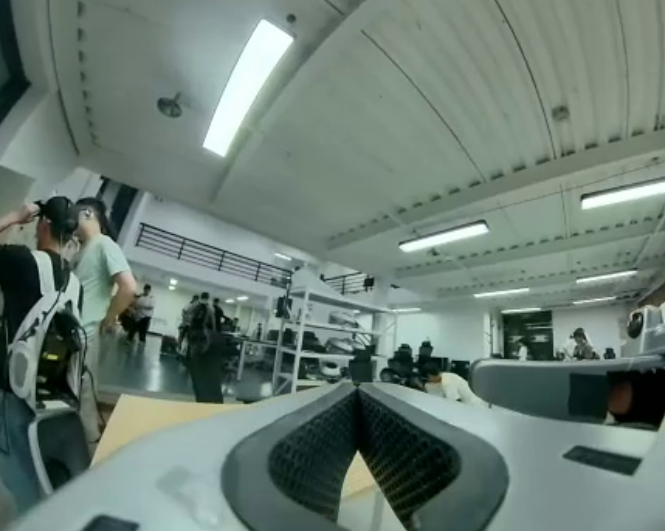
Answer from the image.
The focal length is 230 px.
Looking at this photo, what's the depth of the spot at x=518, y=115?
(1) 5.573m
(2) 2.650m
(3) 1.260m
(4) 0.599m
(3)
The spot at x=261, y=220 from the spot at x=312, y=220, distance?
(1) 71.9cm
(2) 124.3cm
(1)
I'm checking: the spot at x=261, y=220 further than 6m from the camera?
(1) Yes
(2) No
(2)
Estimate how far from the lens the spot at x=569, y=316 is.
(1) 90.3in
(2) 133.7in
(2)
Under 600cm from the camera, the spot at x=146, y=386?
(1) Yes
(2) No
(1)
